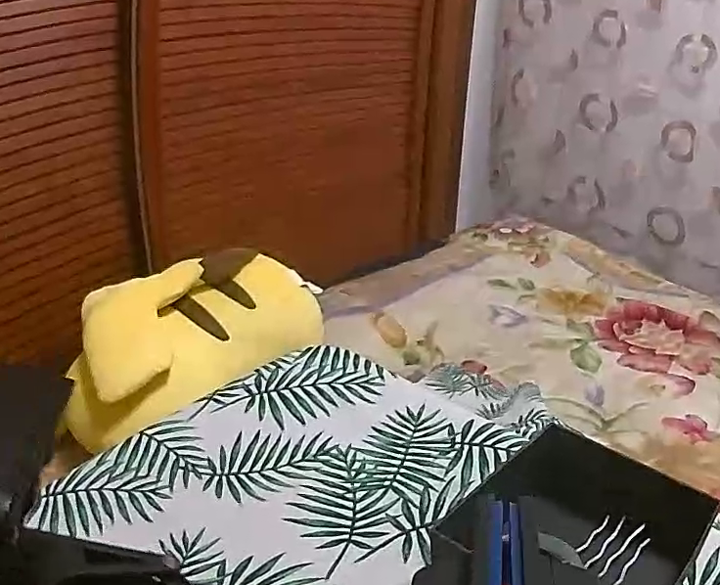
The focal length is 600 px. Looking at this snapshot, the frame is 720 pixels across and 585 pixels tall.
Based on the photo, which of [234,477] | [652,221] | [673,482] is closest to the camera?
[673,482]

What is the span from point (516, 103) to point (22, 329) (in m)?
1.956

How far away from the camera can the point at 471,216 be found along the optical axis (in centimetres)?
257.6

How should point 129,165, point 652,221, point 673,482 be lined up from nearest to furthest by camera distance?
point 673,482 < point 129,165 < point 652,221

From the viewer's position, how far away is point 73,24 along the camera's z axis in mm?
794

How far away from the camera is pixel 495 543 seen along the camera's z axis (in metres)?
0.098

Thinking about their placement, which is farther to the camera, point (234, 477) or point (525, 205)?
point (525, 205)

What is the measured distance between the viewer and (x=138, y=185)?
950 millimetres

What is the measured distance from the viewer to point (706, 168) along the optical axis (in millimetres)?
1791

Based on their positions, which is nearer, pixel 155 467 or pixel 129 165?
pixel 155 467

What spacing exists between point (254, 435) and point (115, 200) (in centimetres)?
65.0

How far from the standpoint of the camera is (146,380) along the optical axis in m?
0.700

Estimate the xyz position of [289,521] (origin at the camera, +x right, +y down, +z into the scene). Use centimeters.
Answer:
(-5.3, 15.3, 38.9)

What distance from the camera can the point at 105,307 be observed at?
73.4 centimetres

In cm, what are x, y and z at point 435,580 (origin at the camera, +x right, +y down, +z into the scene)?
(1.1, 4.8, 9.3)

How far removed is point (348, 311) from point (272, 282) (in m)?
0.267

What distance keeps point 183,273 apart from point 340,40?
2.046 feet

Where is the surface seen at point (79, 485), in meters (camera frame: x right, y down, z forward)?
(-0.231, 0.141, 0.427)

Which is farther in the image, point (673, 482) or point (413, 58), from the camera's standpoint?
point (413, 58)

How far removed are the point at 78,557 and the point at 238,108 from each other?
94.8 cm

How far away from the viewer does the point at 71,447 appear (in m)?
0.744

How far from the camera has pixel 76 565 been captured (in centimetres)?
19.8

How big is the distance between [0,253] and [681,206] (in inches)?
79.04
